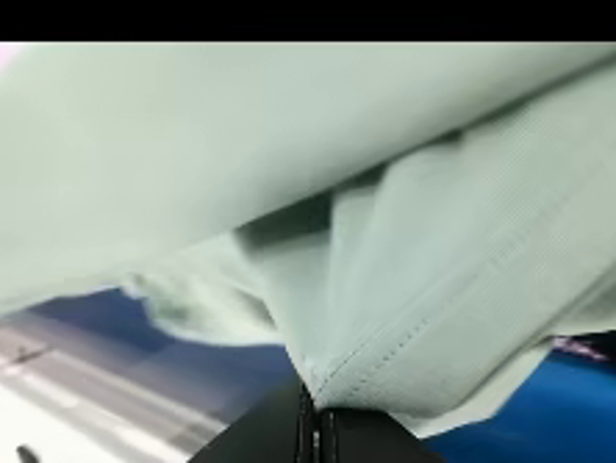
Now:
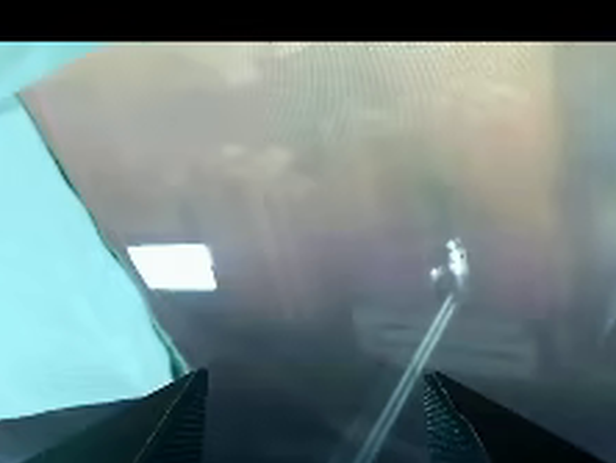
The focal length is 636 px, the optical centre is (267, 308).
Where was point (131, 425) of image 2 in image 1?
on the gripper
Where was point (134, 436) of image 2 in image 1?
on the gripper
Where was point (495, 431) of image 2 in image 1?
on the gripper
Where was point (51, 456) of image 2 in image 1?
on the gripper
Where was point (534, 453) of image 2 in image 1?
on the gripper
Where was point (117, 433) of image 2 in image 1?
on the gripper
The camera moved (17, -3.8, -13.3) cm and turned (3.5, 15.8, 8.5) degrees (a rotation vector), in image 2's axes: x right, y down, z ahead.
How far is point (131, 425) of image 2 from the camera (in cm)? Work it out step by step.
In image 1: it moves with the camera, so can't triangulate
Depth: about 13.9 cm
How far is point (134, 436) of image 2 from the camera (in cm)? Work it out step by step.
In image 1: it moves with the camera, so can't triangulate
Depth: about 13.6 cm
